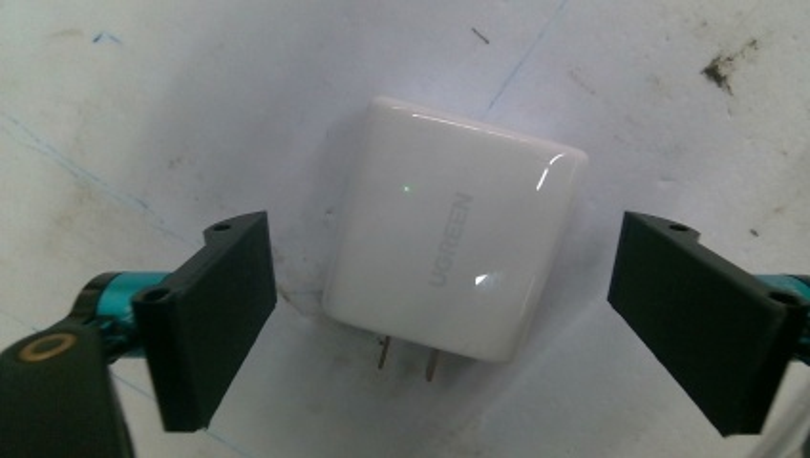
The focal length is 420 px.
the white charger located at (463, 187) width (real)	1.7 inches.
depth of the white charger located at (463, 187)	3.3 inches.
